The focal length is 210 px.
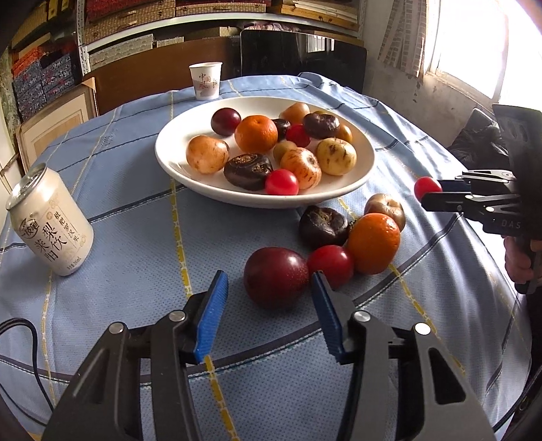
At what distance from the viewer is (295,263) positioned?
4.72 inches

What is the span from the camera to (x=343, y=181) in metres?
0.201

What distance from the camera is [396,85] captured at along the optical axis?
3.633ft

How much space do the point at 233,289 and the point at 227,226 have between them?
0.184ft

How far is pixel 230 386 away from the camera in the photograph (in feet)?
0.314

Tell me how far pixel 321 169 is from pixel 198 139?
123 mm

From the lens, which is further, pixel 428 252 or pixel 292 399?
pixel 428 252

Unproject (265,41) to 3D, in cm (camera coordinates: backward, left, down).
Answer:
(-88.6, 3.0, -101.5)

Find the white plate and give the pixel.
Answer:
[175,158]

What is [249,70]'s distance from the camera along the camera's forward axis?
99.5 centimetres

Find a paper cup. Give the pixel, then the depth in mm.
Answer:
[205, 80], 361 mm

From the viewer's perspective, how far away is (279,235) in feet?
0.565

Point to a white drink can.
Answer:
[49, 222]

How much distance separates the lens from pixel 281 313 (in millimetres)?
130

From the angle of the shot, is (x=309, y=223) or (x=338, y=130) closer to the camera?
(x=309, y=223)

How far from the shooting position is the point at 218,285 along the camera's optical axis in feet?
0.338

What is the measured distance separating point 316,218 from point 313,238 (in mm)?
16

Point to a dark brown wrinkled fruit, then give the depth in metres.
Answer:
(322, 225), 0.155 metres

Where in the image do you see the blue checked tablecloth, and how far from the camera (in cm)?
(133,189), 20.0 cm

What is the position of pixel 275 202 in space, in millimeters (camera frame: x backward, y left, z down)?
(-147, -3, -12)

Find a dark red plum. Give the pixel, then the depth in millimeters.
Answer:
[276,277], 114 millimeters

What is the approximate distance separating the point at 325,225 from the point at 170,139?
0.195 m

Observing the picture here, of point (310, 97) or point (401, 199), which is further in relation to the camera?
point (310, 97)
